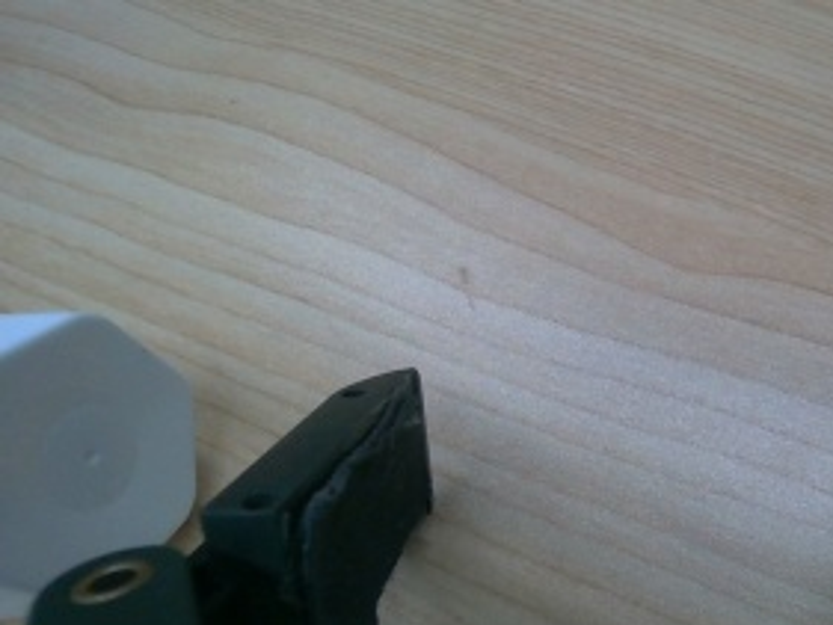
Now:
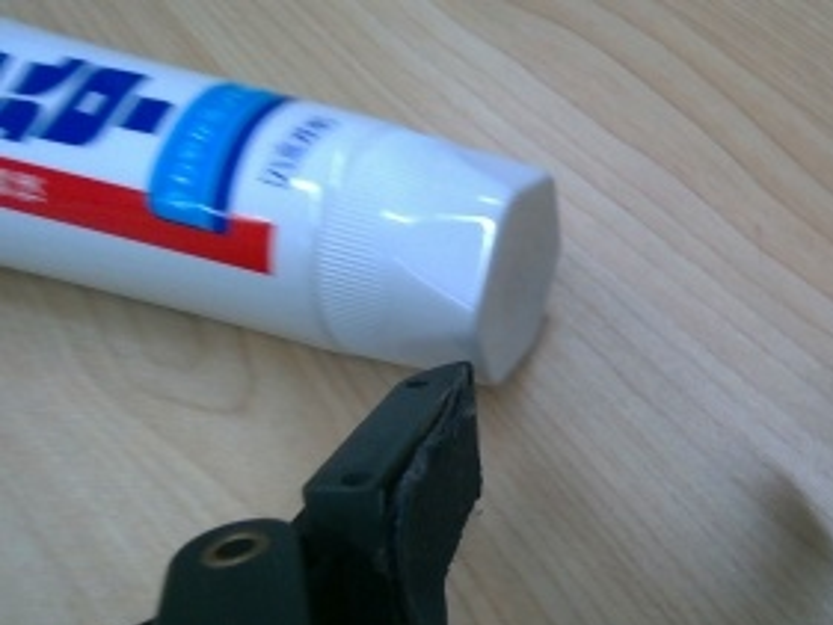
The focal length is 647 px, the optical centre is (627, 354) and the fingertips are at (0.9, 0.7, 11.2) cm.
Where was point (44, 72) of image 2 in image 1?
out of view
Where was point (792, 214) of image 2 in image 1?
[503, 242]
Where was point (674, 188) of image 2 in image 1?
[358, 256]
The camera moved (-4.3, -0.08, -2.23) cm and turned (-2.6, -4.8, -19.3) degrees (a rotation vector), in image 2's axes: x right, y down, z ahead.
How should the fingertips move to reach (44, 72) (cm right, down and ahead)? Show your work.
Same point in image 1: out of view, so can't triangulate
Depth by eye ≈ 10.5 cm
Right of the camera = (x - centre x) × depth / focal length = (44 - 627) × 10.5 / 647 = -9.5 cm
Down from the camera = (y - centre y) × depth / focal length = (72 - 354) × 10.5 / 647 = -4.6 cm
From the fingertips = (right, down, depth) - fingertips = (-9.5, -4.6, 10.5) - (0.9, 0.7, 11.2) = (-10.4, -5.3, -0.7) cm
Would the fingertips close on that exact spot? no
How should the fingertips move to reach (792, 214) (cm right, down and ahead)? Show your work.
Same point in image 1: (503, 242)
Lens distortion: small
Without the rotation = (503, 242) rotated by (2.6, 4.8, 19.3) degrees = (605, 187)
Parallax in x = 605 - 792 = -187 px
Pixels from centre = 605 - 627 = -22 px
Depth = (focal length × move right - pixels from centre × move ahead) / parallax = (647 × (-4.3) - (-22) × (-2.23)) / (-187) = (-2782.1 - 49.06) / (-187) = -2831.16 / (-187) = 15.1 cm
Right of the camera = (x - centre x) × depth / focal length = (792 - 627) × 15.1 / 647 = 3.9 cm
Down from the camera = (y - centre y) × depth / focal length = (214 - 354) × 15.1 / 647 = -3.3 cm
From the fingertips = (right, down, depth) - fingertips = (3.9, -3.3, 15.1) - (0.9, 0.7, 11.2) = (3.0, -4.0, 3.9) cm
Would the fingertips close on that exact spot? no
